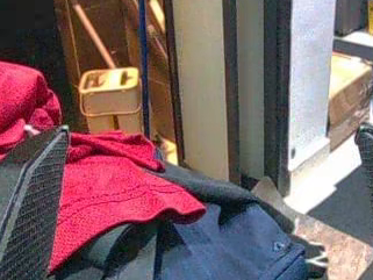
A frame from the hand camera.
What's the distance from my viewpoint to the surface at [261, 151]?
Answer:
121.4 centimeters, roughly.
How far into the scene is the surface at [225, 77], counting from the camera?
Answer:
Close to 103.6 centimeters.
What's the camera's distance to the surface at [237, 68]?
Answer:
Somewhere near 102.7 centimeters.
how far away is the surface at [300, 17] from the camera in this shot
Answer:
Somewhere near 108.5 centimeters.
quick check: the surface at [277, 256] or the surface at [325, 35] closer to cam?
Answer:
Going with the surface at [277, 256].
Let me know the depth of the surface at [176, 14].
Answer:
Around 114.3 centimeters.
